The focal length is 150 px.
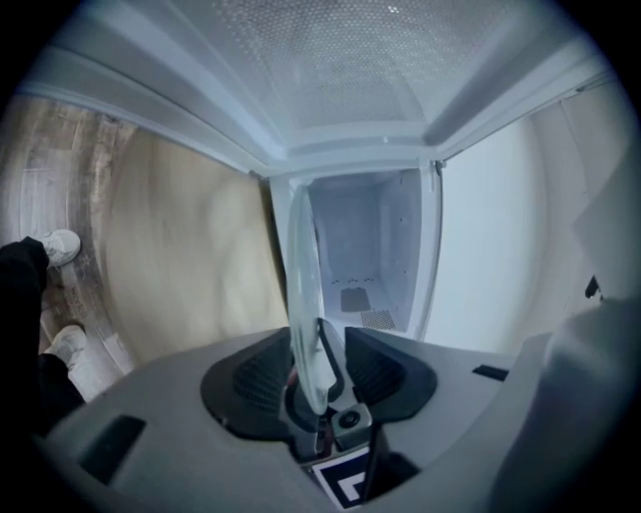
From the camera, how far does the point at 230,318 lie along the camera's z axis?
134mm

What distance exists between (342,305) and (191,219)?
344mm

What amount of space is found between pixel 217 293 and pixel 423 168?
0.895 ft

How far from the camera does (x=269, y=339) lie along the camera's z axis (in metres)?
0.090

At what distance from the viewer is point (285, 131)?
0.336ft

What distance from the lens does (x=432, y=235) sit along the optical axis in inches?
7.25

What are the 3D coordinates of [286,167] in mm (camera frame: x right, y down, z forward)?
(-38, -98, 154)

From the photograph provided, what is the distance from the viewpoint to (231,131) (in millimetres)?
75

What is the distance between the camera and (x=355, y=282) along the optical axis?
455 mm

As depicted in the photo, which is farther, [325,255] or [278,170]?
[325,255]

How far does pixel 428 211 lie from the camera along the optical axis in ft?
0.574

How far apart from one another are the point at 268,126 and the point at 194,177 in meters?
0.071

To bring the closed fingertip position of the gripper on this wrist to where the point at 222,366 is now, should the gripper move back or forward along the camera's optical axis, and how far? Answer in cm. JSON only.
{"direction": "back", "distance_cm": 5.6}

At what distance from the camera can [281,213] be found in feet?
0.644

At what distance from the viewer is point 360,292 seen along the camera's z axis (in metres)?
0.401

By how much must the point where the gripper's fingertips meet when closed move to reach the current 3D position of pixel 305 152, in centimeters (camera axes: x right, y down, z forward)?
(-2.3, -15.2, 2.0)

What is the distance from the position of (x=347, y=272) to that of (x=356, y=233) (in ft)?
0.419

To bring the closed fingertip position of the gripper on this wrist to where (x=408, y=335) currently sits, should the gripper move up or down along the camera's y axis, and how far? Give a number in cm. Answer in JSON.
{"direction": "down", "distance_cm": 10.1}

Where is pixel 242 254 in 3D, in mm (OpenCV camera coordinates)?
(-89, 0, 161)

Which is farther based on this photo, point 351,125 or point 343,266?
point 343,266

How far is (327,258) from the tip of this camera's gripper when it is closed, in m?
0.377

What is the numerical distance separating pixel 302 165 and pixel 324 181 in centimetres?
22.6

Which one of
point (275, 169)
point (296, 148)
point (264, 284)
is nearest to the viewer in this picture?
point (296, 148)

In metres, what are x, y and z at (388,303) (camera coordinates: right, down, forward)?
(0.160, 0.116, 0.334)

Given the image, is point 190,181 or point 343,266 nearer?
point 190,181

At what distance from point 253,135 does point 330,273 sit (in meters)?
0.442

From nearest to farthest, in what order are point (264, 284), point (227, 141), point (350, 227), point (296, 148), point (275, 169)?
point (227, 141) < point (296, 148) < point (275, 169) < point (264, 284) < point (350, 227)
